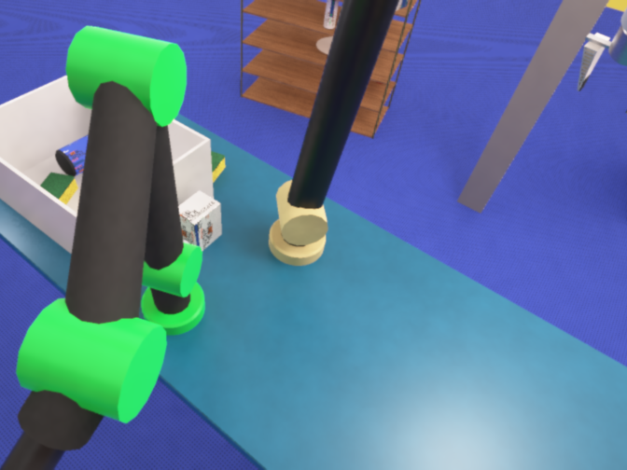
I'd like the distance from the camera to the box at (201, 220). In cm, please. Reply in plain English. -> The box at (201, 220) sits 84.1 centimetres from the camera.
I'd like the distance from the camera to pixel (195, 206). In cm, please. Reply in plain English. -> The distance between the lens and pixel (195, 206) is 85.7 centimetres.
What is the direct line distance between the box at (201, 220) and pixel (162, 311), in cm? Reply in plain English. -> The direct distance between the box at (201, 220) and pixel (162, 311) works out to 18.8 centimetres.
